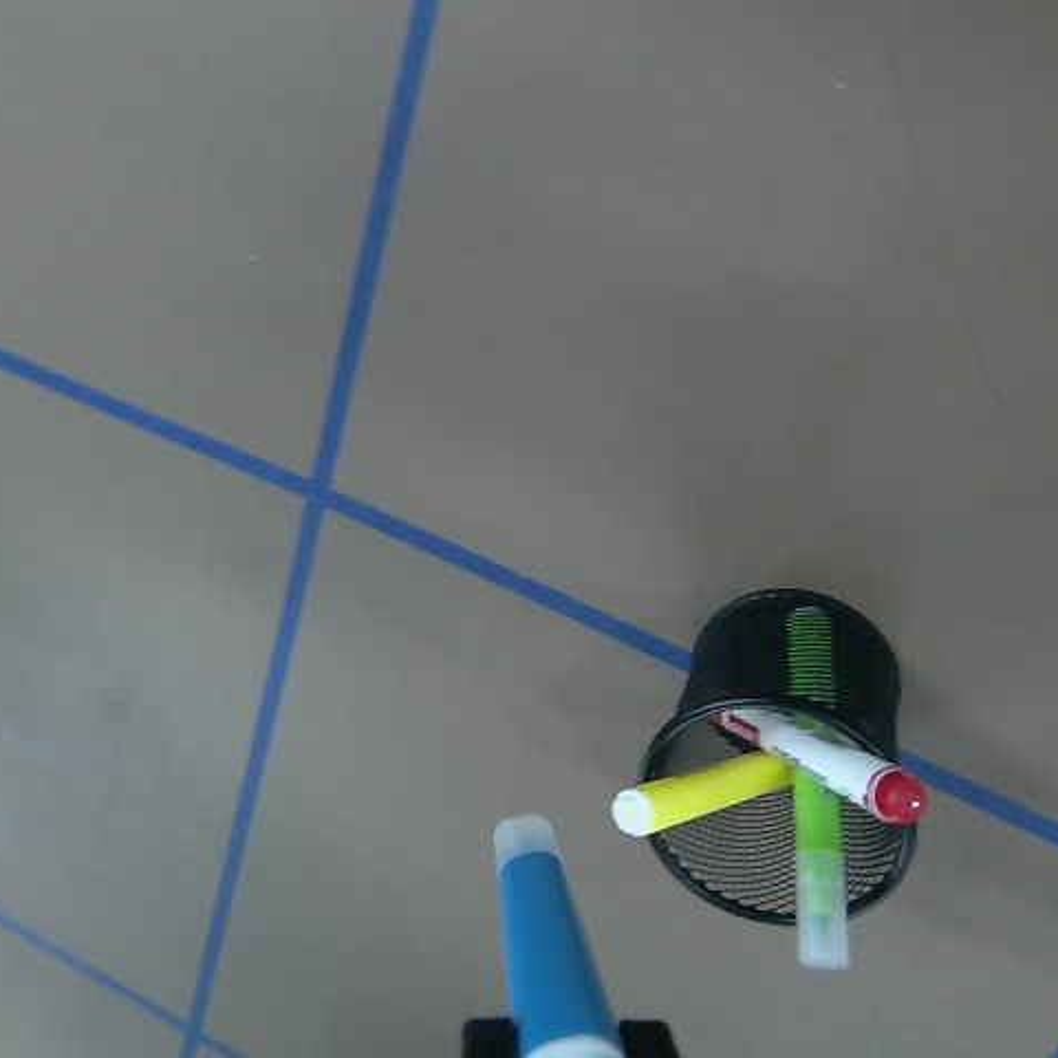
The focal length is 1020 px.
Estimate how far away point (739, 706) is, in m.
0.327
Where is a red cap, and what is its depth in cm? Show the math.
Pixel: (898, 799)
Opposite edges: (871, 783), (924, 810)
Span in the image = sqrt((924 - 871)^2 + (810 - 783)^2) = 59 px
Actual span ≈ 1.6 cm
Depth = focal length * actual span / span in the image = 1020 * 1.6 / 59 = 27.7 cm
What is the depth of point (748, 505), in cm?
40.2
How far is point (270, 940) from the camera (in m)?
0.590
